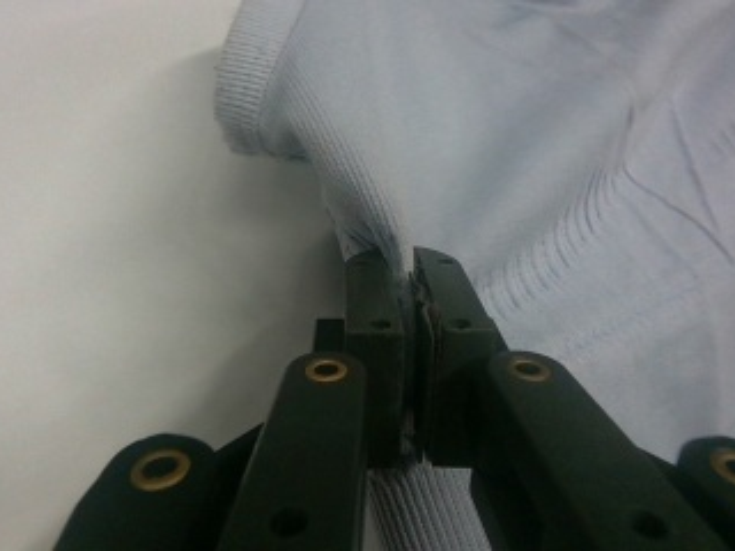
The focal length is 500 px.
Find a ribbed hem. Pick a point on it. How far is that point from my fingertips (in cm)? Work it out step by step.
Where the fingertips would meet: pixel (396, 285), depth ≈ 11.2 cm
Ribbed hem: pixel (265, 21), depth ≈ 13.7 cm
Forward = object depth − fingertip depth = 13.7 − 11.2 = 2.5 cm
Right of the fingertips ≈ -3.4 cm
Down from the fingertips ≈ -7.2 cm
Distance = √(forward² + right² + down²) = √(2.5² + (-3.4)² + (-7.2)²) = 8.3 cm
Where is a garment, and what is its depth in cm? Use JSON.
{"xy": [522, 152], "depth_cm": 21.0}
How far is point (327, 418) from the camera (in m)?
0.064
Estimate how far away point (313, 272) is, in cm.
18.3
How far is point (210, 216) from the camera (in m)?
0.189
